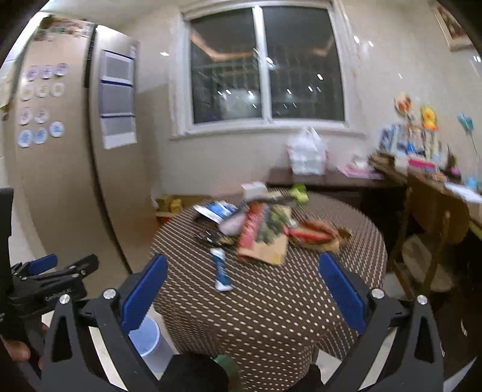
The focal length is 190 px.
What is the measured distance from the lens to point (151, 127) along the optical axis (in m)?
1.449

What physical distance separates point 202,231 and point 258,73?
1398 mm

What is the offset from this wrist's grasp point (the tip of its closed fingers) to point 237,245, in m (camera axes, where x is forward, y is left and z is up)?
(0.249, 0.015, -0.054)

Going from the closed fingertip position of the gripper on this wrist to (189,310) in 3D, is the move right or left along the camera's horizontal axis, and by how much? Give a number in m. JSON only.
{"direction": "left", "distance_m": 0.078}

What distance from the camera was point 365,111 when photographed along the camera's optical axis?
107.2 centimetres

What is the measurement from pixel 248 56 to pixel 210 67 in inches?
13.67

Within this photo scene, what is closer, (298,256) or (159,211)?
(298,256)

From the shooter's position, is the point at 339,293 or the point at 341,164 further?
the point at 341,164

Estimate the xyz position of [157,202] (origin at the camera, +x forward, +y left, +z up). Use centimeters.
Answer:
(149.6, 74.6, -0.4)

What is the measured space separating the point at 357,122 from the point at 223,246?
4.560ft

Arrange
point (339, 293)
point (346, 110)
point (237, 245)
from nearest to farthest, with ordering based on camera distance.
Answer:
point (339, 293)
point (237, 245)
point (346, 110)

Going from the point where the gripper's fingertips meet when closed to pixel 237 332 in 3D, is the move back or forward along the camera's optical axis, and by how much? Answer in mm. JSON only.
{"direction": "forward", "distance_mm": 63}

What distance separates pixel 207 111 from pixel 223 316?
1585 mm

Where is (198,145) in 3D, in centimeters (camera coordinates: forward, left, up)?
(143.4, 36.2, 45.9)

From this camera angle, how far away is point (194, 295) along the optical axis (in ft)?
0.828

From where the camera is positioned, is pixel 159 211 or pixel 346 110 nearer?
pixel 346 110

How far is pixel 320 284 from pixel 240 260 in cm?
14.9

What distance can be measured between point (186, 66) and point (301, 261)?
1749 millimetres

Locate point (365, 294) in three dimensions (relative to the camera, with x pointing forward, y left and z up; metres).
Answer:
(0.065, -0.057, -0.043)

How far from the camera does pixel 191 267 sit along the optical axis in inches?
12.42

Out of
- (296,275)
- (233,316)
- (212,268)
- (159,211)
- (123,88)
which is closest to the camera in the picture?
(233,316)

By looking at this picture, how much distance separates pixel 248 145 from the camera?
1363 mm

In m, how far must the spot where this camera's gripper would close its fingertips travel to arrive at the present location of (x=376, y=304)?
0.093

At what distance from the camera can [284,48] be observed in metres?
1.103

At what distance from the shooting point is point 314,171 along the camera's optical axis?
1129 millimetres

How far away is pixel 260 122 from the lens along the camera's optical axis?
1.377 metres

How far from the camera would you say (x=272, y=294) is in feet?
0.822
